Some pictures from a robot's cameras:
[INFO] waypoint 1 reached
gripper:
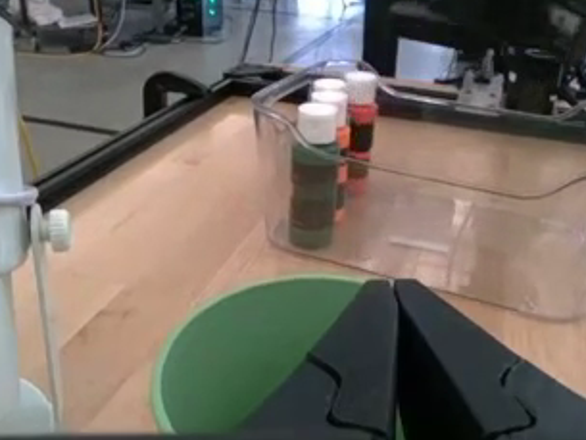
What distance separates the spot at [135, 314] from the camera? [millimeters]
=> 385
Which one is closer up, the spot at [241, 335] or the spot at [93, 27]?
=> spot at [241, 335]
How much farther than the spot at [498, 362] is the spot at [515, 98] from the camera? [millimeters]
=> 617
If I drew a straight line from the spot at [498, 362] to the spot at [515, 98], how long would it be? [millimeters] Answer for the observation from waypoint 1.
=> 676
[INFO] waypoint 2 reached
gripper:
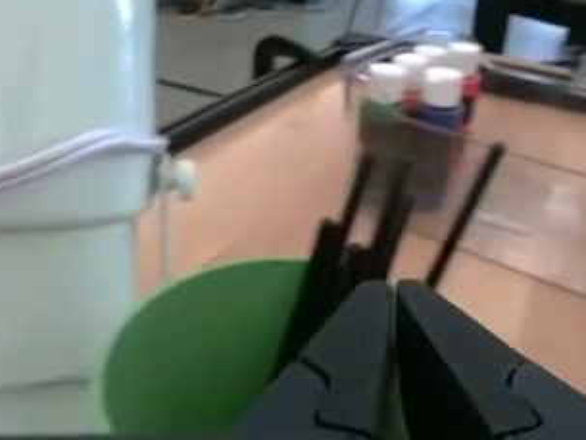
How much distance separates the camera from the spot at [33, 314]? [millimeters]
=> 216
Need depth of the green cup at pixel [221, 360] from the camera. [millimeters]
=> 190
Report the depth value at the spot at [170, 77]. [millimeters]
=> 3222
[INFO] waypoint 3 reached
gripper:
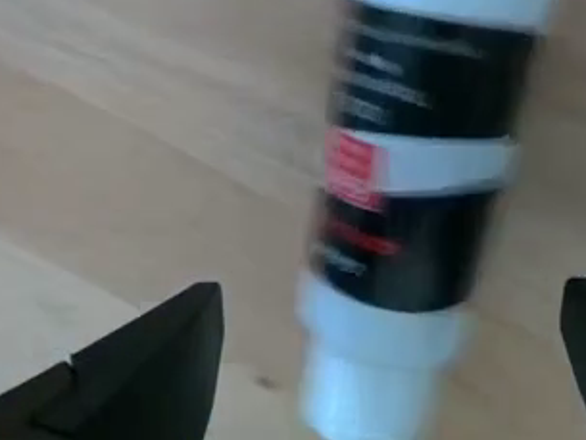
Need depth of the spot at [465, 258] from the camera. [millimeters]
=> 105
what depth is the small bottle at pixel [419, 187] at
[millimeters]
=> 97
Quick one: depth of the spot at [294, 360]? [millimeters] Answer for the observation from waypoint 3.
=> 158
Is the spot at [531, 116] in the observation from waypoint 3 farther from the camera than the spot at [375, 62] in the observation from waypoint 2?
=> no
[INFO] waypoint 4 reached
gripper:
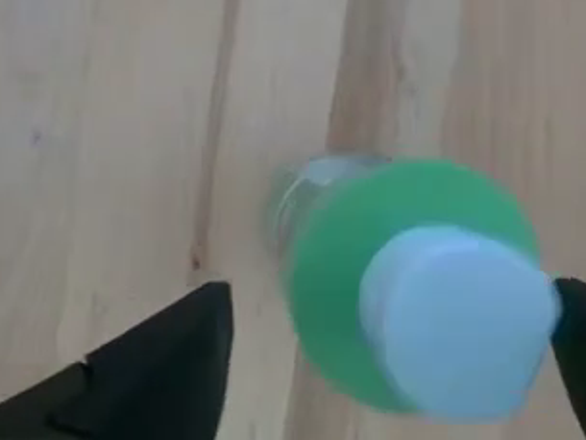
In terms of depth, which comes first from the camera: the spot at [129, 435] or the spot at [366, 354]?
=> spot at [129, 435]
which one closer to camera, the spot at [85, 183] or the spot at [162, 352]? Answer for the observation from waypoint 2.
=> spot at [162, 352]
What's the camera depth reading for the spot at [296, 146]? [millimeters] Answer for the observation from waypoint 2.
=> 556
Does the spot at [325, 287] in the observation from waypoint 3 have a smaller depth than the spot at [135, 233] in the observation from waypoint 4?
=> yes
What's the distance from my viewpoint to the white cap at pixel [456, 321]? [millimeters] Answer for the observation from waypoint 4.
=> 88
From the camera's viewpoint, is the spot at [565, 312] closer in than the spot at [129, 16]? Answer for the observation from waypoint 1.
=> yes
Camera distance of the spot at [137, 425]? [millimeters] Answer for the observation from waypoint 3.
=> 75
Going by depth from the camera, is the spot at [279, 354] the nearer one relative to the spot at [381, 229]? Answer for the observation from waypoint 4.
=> no
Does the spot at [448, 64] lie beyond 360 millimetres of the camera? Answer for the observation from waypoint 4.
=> no
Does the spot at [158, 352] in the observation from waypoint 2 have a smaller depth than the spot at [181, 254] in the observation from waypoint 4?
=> yes
